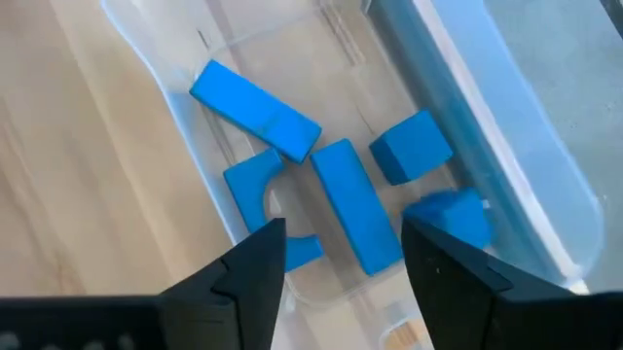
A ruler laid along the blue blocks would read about 8 centimetres.
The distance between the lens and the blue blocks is 18 centimetres.
